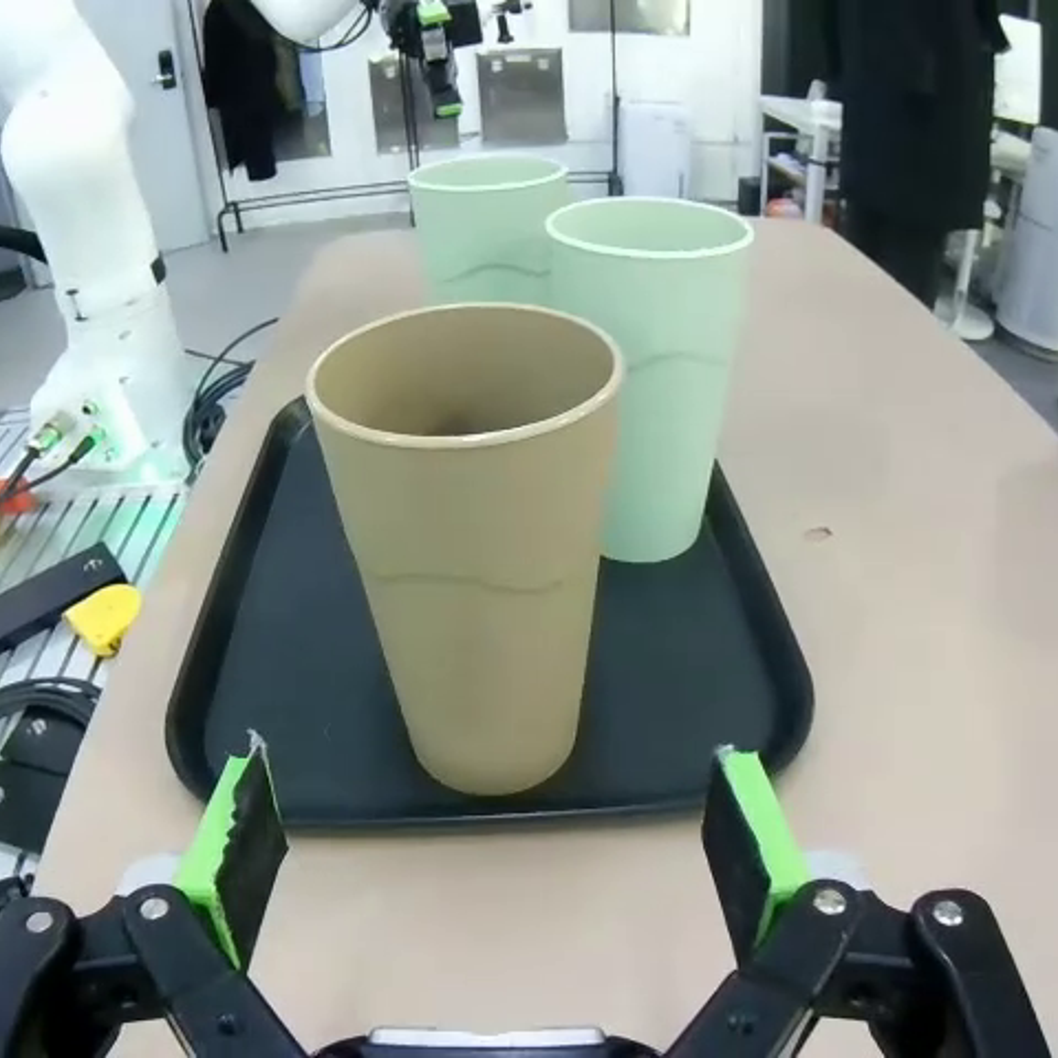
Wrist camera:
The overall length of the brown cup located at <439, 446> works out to 6.3 in.
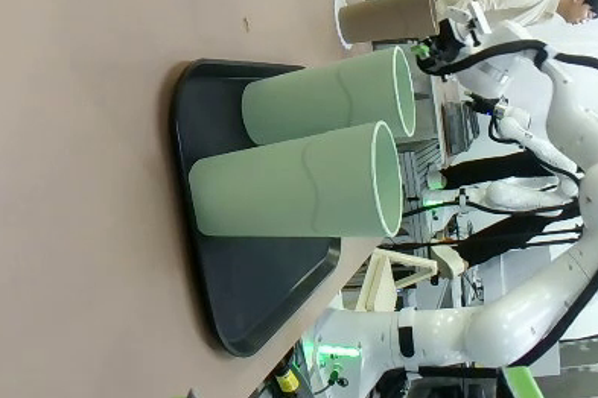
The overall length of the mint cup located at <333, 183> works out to 6.4 in.
